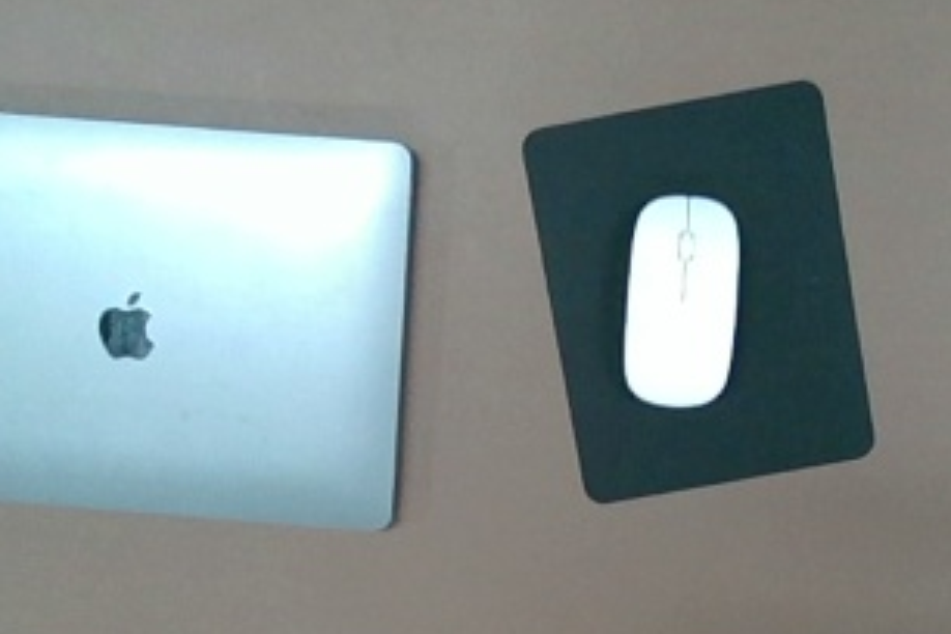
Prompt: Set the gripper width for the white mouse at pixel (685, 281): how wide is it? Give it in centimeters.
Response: 5.8 cm

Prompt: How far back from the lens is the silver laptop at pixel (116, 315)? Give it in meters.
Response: 0.654 m

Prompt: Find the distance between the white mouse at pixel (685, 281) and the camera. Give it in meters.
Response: 0.639 m

